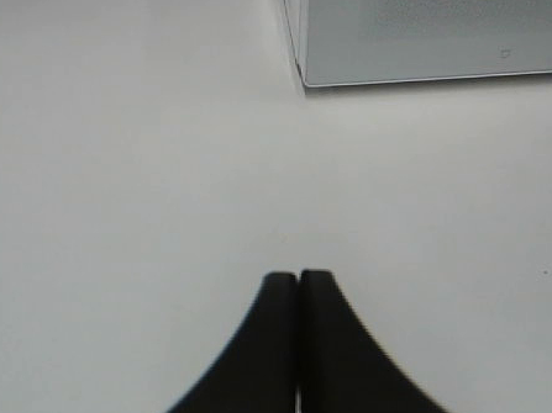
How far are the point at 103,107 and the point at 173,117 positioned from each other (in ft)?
0.201

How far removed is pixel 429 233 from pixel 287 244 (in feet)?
0.333

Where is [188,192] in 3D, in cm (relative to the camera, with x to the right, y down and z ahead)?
(-6.6, -1.0, 46.0)

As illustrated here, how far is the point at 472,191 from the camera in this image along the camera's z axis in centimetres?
45.6

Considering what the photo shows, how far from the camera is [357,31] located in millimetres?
464

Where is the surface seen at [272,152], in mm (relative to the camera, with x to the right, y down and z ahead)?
(-3, -43, 485)

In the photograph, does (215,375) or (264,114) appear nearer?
(215,375)

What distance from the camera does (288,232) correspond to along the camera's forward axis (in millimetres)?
436

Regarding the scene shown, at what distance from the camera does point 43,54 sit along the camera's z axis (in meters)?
0.564

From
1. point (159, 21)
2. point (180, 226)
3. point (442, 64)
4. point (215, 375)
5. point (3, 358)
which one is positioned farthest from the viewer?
point (159, 21)

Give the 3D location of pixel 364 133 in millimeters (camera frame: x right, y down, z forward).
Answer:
(73, -60, 495)

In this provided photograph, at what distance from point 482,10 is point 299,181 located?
0.639ft

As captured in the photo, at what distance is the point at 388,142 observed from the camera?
489 millimetres

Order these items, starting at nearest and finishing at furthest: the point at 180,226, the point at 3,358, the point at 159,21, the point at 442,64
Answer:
1. the point at 3,358
2. the point at 180,226
3. the point at 442,64
4. the point at 159,21

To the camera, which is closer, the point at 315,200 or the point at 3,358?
the point at 3,358

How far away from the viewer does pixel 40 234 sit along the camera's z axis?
1.437 ft

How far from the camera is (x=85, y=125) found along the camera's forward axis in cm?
50.6

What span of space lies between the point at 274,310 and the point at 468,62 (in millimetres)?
454

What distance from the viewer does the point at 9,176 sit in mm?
471

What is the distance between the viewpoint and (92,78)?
0.542 metres

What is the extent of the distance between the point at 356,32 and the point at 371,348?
0.409 m

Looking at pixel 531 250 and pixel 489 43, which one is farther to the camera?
pixel 489 43
